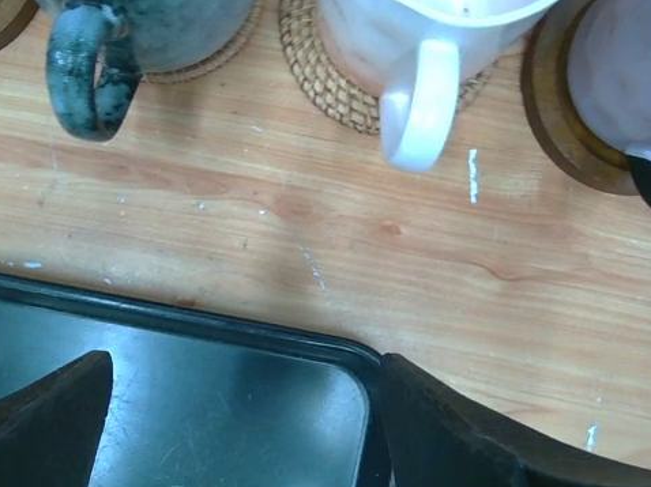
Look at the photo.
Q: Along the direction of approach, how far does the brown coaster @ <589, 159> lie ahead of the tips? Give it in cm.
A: 12.7 centimeters along the approach axis.
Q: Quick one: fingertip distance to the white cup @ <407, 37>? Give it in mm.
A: Something like 122 millimeters.
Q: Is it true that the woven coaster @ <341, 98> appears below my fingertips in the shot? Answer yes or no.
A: No.
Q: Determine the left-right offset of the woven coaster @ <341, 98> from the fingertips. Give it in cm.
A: From here, 4.2 centimeters to the right.
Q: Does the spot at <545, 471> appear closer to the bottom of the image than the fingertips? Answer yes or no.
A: Yes.
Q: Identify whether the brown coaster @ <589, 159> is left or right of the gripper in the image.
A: My answer: right.
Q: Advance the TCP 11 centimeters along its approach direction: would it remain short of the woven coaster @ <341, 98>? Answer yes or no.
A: Yes
